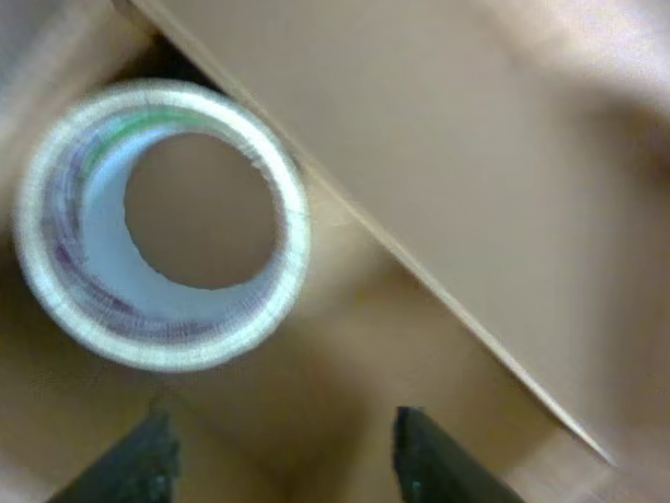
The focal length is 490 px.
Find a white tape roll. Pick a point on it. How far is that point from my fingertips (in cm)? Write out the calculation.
Where the fingertips would meet: at (288, 433), depth ≈ 9.5 cm
White tape roll: at (161, 324), depth ≈ 19.4 cm
Forward = object depth - fingertip depth = 19.4 - 9.5 = 9.9 cm
Right of the fingertips ≈ -5.0 cm
Down from the fingertips ≈ -0.7 cm
Total distance = √(forward² + right² + down²) = √(9.9² + (-5.0)² + (-0.7)²) = 11.1 cm
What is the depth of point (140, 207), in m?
0.233
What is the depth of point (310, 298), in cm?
24.6
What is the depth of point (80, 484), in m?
0.065
